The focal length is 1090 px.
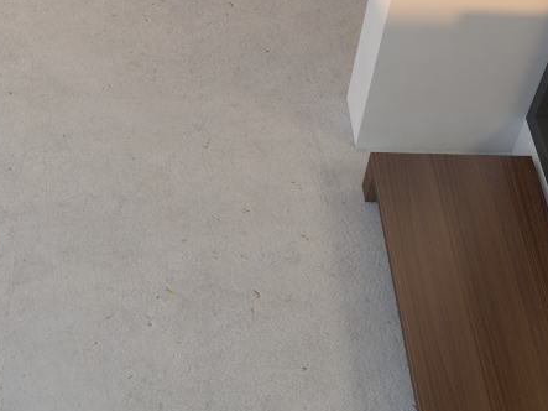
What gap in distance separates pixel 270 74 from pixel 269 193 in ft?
1.26

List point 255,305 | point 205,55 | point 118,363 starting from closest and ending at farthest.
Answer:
1. point 118,363
2. point 255,305
3. point 205,55

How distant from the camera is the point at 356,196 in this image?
2350 millimetres

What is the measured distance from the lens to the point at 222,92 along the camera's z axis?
2527mm

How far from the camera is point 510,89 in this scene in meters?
2.36

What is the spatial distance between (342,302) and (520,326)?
1.13 ft

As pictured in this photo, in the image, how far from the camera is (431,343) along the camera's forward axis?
1978 millimetres

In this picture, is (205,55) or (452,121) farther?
(205,55)

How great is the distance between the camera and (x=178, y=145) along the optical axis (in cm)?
239

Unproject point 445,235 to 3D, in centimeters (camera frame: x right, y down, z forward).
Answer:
(34, 6, 216)

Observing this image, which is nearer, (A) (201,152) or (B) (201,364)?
(B) (201,364)

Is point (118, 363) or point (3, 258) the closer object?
point (118, 363)

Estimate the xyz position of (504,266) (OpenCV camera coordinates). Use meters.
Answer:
(0.44, 0.12, 2.12)

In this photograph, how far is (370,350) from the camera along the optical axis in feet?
6.81

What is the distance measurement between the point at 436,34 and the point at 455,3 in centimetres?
8

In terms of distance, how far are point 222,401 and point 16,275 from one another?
482 mm

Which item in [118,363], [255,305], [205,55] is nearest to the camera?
[118,363]

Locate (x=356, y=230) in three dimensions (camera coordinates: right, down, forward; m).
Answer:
(0.17, 0.05, 2.28)

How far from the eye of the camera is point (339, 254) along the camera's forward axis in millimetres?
2232

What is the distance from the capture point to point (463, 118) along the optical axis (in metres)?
2.41

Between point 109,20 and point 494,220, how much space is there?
3.49 feet

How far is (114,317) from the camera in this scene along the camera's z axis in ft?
6.75

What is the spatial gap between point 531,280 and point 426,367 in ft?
1.03
